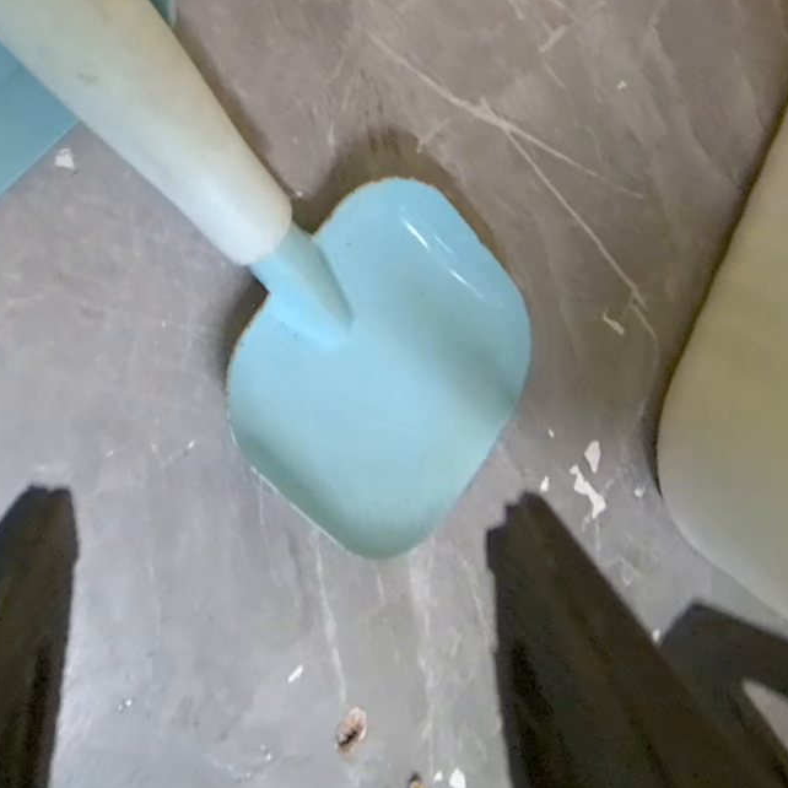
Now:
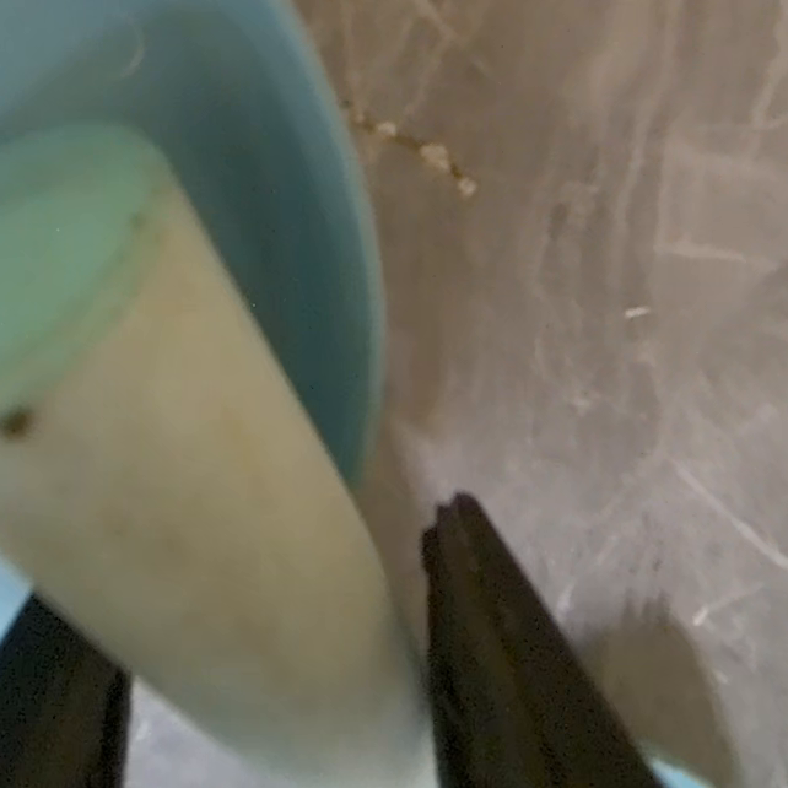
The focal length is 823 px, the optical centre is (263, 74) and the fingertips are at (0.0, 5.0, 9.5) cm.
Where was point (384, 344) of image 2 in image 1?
out of view
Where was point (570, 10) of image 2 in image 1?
out of view
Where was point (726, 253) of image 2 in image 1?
out of view
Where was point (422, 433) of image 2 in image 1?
[211, 20]
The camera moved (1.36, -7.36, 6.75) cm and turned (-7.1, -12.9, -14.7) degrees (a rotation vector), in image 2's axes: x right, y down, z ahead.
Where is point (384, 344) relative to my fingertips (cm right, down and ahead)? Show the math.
Match in image 1: out of view, so can't triangulate
Estimated depth ~ 10.1 cm
Right of the camera ~ 1.5 cm
Down from the camera ~ 3.1 cm
Offset = (right, down, depth) - fingertips = (1.5, 3.1, 10.1) - (0.0, 5.0, 9.5) = (1.5, -1.9, 0.6) cm
If I closed now, would that point be between the fingertips? maybe
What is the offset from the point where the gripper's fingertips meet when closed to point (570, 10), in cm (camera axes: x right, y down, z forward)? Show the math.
Match in image 1: out of view, so can't triangulate
Estimated depth ~ 9.3 cm
Right of the camera = (x - centre x) * depth / focal length = (570 - 263) * 9.3 / 823 = 3.5 cm
Down from the camera = (y - centre y) * depth / focal length = (10 - 74) * 9.3 / 823 = -0.7 cm
Offset = (right, down, depth) - fingertips = (3.5, -0.7, 9.3) - (0.0, 5.0, 9.5) = (3.5, -5.7, -0.2) cm
If I closed now, would that point be between the fingertips? no
